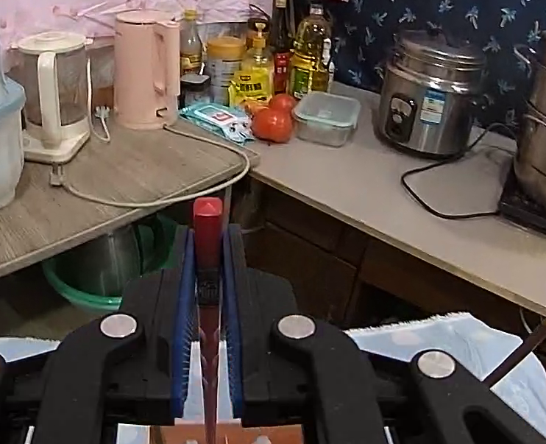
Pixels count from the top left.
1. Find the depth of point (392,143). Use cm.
About 107.0 centimetres.
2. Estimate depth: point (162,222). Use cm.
It's 105.3 centimetres away.
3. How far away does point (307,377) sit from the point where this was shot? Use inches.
About 2.9 inches.
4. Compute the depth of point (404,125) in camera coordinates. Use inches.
The depth is 39.0 inches.
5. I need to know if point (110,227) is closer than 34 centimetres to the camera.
no
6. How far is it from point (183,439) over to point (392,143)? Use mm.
My estimate is 886 millimetres.
